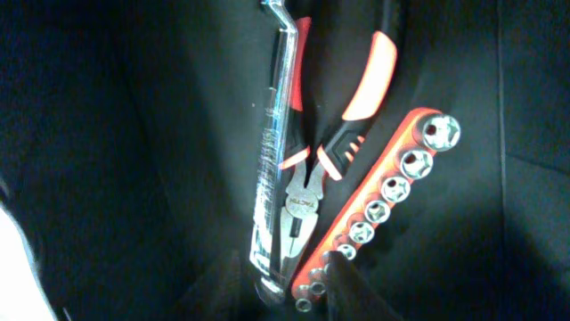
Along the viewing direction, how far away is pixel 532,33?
~115 millimeters.
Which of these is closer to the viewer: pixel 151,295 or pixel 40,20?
Pixel 40,20.
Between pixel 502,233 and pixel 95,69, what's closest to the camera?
Pixel 95,69.
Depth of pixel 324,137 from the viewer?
~146 millimeters.
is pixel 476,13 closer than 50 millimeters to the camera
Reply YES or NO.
NO.
